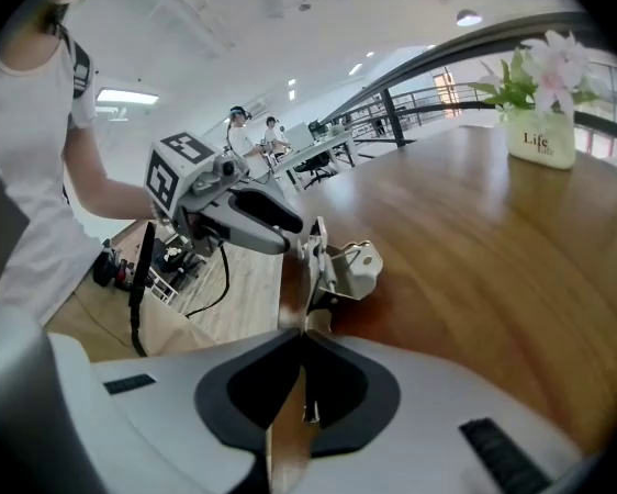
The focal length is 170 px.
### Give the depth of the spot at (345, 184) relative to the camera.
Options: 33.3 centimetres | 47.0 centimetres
33.3 centimetres

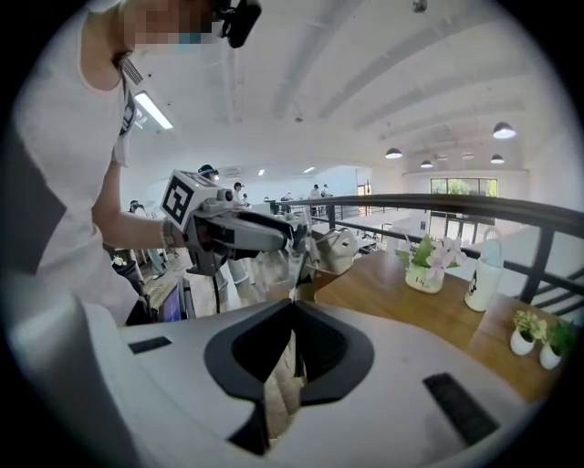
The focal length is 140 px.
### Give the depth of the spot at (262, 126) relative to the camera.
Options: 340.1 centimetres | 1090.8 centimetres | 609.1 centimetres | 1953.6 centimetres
340.1 centimetres

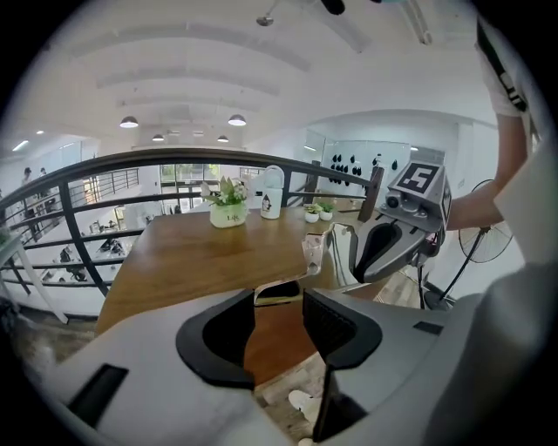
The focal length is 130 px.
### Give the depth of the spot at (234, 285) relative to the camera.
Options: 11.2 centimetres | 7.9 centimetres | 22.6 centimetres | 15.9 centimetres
22.6 centimetres

